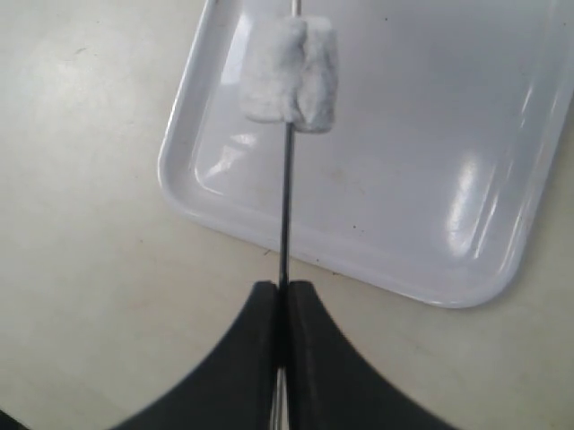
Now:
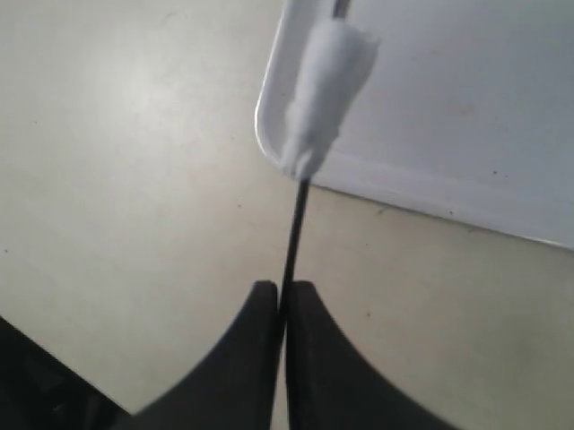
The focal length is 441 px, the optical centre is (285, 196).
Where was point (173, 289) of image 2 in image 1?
[75, 316]
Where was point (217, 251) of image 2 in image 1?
[118, 282]
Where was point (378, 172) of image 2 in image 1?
[264, 220]
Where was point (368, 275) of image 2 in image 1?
hidden
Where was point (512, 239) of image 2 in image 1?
[364, 284]
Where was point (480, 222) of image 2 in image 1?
[340, 270]
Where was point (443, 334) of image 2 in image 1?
hidden
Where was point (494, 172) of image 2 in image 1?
[354, 228]
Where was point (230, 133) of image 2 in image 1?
[135, 172]
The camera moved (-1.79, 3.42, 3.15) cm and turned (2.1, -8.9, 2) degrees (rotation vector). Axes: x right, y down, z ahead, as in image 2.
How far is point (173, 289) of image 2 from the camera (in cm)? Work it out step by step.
In image 1: (75, 316)
Lens distortion: small
Without the rotation = (75, 316) rotated by (-2.1, 8.9, -2) degrees = (156, 332)
Disparity in y = 332 - 289 = 43 px
Pixels from centre = 332 - 196 = 136 px
Depth = (focal length · move down - pixels from centre · move ahead) / disparity = (441 · 3.42 - 136 · 3.15) / 43 = (1508.22 - 428.4) / 43 = 1079.82 / 43 = 25.1 cm
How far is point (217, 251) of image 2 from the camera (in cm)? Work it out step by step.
In image 1: (118, 282)
Lens distortion: small
Without the rotation = (118, 282) rotated by (-2.1, 8.9, -2) degrees = (195, 299)
Disparity in y = 299 - 251 = 48 px
Pixels from centre = 299 - 196 = 103 px
Depth = (focal length · move down - pixels from centre · move ahead) / disparity = (441 · 3.42 - 103 · 3.15) / 48 = (1508.22 - 324.45) / 48 = 1183.77 / 48 = 24.7 cm
